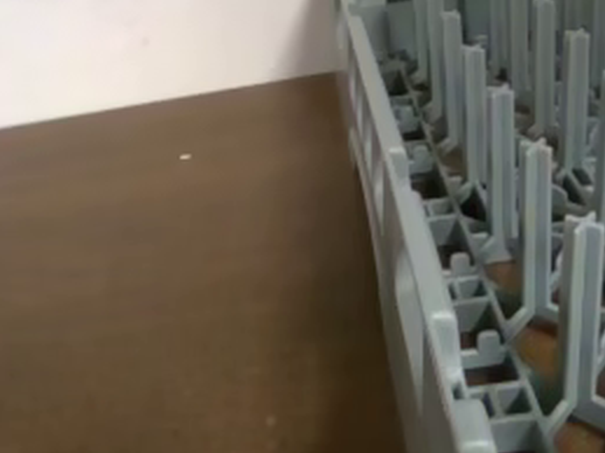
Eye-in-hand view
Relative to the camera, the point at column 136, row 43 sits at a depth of 23 inches.
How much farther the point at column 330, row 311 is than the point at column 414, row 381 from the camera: 5 inches.
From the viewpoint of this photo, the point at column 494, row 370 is 12 inches away.
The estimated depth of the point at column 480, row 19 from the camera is 22 inches.
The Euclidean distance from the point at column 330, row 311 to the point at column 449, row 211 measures 3 inches.
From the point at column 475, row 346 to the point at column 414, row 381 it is 3 inches.
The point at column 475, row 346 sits 12 inches from the camera.
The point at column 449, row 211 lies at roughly 16 inches from the camera.
